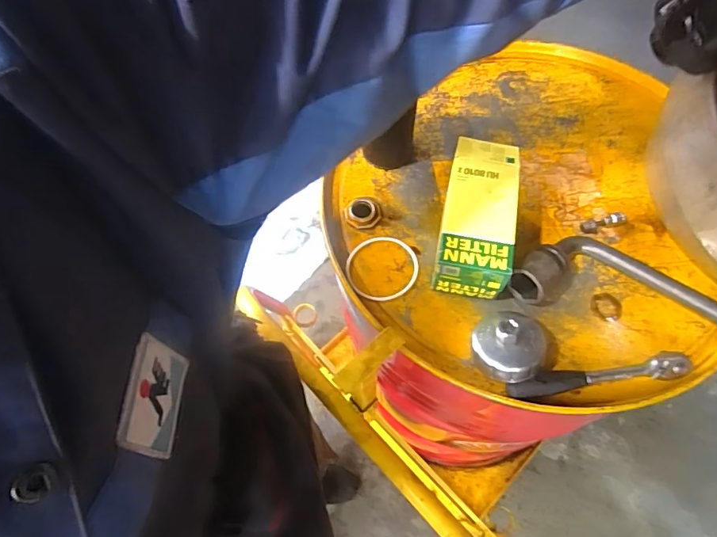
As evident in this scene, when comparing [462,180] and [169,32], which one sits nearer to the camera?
[169,32]

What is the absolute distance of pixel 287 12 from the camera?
0.27 meters

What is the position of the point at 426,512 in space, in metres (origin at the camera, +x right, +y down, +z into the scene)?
(0.084, 0.298, 0.546)

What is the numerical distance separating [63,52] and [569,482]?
1.45m

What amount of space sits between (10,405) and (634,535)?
152.6cm

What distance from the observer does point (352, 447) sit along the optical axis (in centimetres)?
130.1

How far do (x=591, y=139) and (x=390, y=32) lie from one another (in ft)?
1.47

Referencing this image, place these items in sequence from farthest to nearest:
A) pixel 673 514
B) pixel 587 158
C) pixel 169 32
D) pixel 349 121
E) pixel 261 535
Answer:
pixel 673 514 → pixel 587 158 → pixel 261 535 → pixel 349 121 → pixel 169 32

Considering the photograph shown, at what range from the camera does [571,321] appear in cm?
51.3

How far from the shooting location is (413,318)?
20.62 inches

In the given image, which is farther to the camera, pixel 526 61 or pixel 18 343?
pixel 526 61

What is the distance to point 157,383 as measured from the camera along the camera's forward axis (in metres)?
0.28

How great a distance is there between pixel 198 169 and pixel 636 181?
22.93 inches

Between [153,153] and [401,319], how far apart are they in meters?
0.35

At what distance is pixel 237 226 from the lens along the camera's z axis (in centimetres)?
31.8

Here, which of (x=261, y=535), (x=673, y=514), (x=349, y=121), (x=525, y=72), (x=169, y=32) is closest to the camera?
(x=169, y=32)

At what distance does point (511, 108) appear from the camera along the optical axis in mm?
666

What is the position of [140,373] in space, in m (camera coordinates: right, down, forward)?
(-0.120, 0.058, 0.257)

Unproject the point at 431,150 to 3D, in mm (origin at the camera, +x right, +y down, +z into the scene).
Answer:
(105, -169, 639)

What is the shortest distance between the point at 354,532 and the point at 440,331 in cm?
97.7

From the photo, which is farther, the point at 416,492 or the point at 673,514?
the point at 673,514

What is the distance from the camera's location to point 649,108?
0.64m

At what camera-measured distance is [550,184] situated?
603mm
